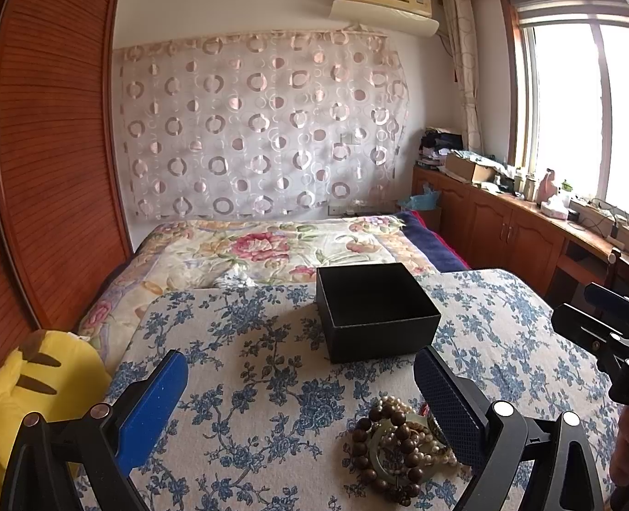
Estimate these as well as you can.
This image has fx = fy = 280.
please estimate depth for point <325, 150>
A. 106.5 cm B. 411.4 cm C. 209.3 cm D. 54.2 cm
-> C.
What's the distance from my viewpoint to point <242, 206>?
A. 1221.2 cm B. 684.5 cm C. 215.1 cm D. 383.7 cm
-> C.
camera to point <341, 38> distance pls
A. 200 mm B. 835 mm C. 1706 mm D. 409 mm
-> C.
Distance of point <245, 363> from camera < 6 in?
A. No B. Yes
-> A.
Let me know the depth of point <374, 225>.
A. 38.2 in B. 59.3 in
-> B.
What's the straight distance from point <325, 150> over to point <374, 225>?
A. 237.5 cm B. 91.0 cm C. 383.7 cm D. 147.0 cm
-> B.
